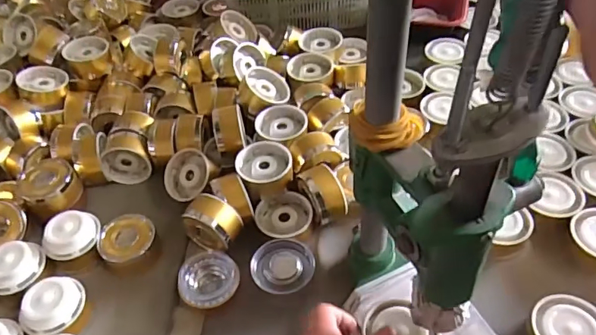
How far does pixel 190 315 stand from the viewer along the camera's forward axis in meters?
0.524

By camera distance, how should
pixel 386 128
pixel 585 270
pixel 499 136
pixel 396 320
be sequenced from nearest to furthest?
pixel 499 136
pixel 386 128
pixel 396 320
pixel 585 270

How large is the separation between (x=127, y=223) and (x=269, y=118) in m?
0.233

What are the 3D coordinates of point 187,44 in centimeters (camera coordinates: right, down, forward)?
(-18.3, -20.4, 79.4)

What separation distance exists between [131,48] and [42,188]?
0.271 meters

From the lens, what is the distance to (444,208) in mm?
322

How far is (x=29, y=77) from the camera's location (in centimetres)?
70.9

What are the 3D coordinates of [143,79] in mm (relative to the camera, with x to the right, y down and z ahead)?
(-250, -143, 773)

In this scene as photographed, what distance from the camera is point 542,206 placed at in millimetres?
574

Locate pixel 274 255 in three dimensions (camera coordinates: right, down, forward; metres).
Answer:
(-0.027, 0.098, 0.536)

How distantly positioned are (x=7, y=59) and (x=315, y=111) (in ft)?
1.739

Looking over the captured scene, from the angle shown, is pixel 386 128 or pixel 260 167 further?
pixel 260 167

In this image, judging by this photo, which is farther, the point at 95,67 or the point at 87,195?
the point at 95,67

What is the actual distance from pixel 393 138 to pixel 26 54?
0.674m

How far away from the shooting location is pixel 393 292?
0.487 m

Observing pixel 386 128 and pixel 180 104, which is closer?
pixel 386 128

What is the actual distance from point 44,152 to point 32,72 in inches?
5.73

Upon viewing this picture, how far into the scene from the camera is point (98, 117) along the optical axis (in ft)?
2.314

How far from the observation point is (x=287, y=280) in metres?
0.525

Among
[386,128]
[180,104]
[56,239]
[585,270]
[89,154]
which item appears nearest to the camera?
[386,128]

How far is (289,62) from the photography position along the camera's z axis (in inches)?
29.21

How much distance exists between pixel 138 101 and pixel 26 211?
0.221m

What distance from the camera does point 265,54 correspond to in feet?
2.479
